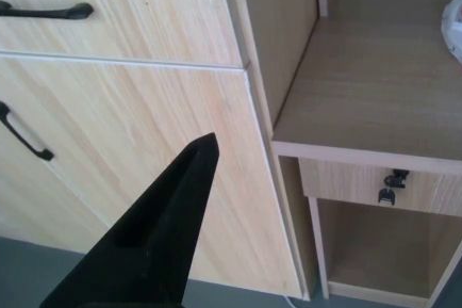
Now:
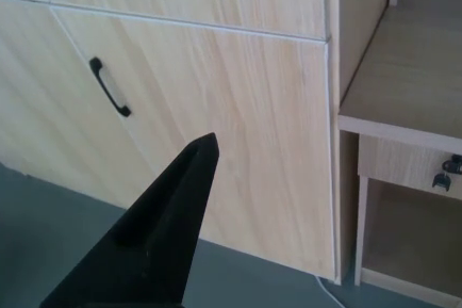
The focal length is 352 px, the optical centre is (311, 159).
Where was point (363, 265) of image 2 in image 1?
[329, 279]
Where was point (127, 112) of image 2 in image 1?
[48, 155]
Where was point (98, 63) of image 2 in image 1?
[4, 107]
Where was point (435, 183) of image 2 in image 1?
[381, 198]
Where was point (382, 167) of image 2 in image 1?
[327, 187]
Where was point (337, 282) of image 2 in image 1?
[306, 299]
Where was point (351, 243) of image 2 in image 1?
[314, 258]
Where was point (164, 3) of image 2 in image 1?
[63, 40]
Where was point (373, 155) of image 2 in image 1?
[315, 175]
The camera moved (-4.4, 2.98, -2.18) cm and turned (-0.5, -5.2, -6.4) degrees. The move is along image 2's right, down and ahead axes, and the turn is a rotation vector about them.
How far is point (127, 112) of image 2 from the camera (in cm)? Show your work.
Same point in image 1: (48, 155)
Lens distortion: small
Corrected for the turn = (48, 155) rotated by (0.5, 5.2, 6.4) degrees = (97, 126)
Parallax in x = 97 - 127 = -30 px
Pixels from centre = 97 - 311 = -214 px
Depth = (focal length * move right - pixels from centre * move ahead) / parallax = (352 * (-4.4) - (-214) * (-2.18)) / (-30) = (-1548.8 - 466.52) / (-30) = -2015.32 / (-30) = 67.2 cm
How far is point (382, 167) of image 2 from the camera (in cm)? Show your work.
Same point in image 1: (327, 187)
Lens distortion: small
Corrected for the turn = (327, 187) rotated by (0.5, 5.2, 6.4) degrees = (356, 188)
Parallax in x = 356 - 382 = -26 px
Pixels from centre = 356 - 311 = 45 px
Depth = (focal length * move right - pixels from centre * move ahead) / parallax = (352 * (-4.4) - 45 * (-2.18)) / (-26) = (-1548.8 - (-98.1)) / (-26) = -1450.7 / (-26) = 55.8 cm
